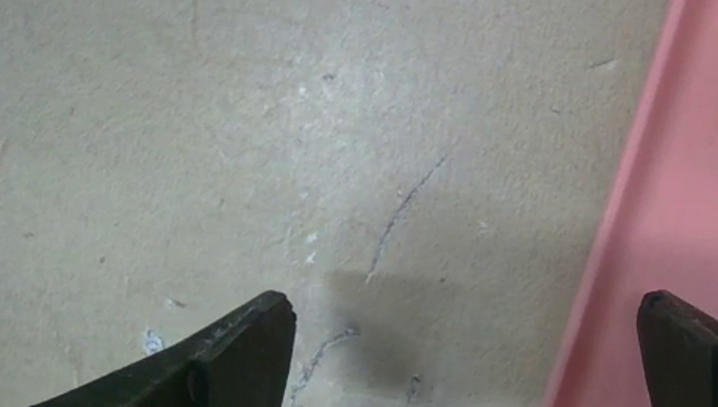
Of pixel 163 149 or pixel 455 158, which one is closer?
pixel 455 158

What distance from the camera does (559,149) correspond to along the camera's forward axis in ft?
0.48

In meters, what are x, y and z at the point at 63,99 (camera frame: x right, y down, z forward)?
(-0.073, -0.026, 0.185)

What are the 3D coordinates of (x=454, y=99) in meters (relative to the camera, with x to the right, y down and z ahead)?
(0.022, -0.024, 0.154)

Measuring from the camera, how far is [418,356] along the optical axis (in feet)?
0.54

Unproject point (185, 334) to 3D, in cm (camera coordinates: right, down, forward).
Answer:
(-4.4, 3.4, 18.3)

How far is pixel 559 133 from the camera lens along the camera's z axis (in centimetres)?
14.7

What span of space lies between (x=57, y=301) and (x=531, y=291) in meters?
0.12

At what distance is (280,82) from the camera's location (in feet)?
0.55

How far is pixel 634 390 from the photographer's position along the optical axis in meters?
0.15

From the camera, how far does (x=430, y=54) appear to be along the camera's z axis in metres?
0.15

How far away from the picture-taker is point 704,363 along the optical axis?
0.10 metres

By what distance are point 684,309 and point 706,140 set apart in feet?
0.13

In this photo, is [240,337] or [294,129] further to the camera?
[294,129]

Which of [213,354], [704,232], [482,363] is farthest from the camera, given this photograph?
[482,363]

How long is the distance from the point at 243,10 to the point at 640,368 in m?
0.12

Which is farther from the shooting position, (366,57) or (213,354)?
(366,57)

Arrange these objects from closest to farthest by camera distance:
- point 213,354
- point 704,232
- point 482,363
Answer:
1. point 213,354
2. point 704,232
3. point 482,363

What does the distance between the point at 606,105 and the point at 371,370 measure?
0.08m

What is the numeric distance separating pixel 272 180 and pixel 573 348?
0.268ft

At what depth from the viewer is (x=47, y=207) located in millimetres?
190

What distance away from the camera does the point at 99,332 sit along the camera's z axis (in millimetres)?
191
